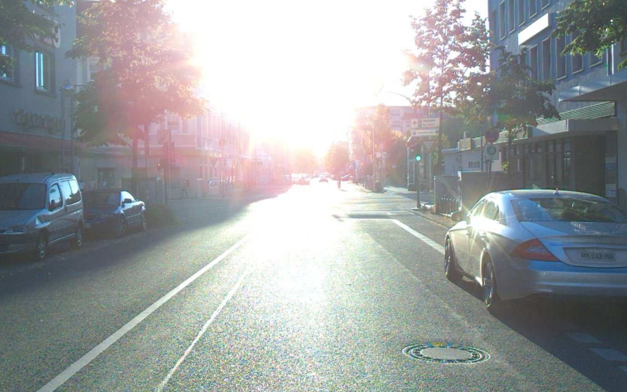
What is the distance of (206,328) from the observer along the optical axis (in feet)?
24.2

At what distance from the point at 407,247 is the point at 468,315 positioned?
8.06 metres

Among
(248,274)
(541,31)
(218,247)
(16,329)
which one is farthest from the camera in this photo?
(541,31)

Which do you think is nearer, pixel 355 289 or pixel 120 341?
pixel 120 341

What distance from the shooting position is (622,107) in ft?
76.7

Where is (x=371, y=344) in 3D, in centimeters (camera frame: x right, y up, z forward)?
(54, -131, 691)

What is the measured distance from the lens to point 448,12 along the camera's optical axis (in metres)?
31.6

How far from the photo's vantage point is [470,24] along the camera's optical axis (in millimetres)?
32156

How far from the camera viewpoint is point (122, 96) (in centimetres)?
2623

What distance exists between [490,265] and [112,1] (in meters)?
21.5

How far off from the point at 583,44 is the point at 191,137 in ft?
165

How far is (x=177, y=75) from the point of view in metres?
25.8

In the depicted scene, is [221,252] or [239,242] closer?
[221,252]

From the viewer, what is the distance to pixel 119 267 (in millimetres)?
13294

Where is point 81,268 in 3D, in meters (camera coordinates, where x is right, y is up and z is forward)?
(-4.22, -1.26, 13.34)

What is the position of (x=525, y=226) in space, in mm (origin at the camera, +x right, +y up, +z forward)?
(2369, -323, 8309)

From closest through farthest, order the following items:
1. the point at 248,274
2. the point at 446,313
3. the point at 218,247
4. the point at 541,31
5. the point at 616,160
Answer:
the point at 446,313 → the point at 248,274 → the point at 218,247 → the point at 616,160 → the point at 541,31

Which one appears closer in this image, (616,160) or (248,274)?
(248,274)

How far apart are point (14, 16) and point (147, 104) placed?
1592 centimetres

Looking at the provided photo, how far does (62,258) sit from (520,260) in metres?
10.5

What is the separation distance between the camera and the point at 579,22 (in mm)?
11013

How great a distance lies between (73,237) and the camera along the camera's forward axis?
1712 cm

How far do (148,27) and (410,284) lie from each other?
19.7m
